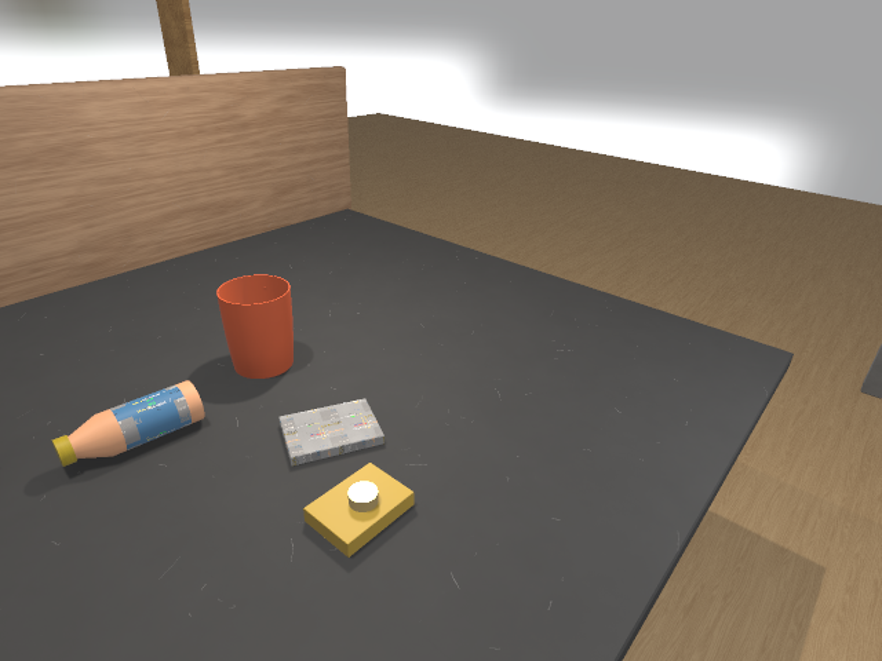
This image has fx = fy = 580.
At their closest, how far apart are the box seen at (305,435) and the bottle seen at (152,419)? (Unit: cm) 8
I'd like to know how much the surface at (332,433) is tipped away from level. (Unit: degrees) 0
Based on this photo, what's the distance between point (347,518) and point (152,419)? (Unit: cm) 26
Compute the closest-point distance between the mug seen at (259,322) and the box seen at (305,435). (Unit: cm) 10
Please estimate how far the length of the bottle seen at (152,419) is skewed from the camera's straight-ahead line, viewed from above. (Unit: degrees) 46
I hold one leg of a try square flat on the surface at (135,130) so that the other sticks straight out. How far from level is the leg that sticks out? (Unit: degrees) 0
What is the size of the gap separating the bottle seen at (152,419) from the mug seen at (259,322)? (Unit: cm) 8
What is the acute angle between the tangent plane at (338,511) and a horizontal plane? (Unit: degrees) 0
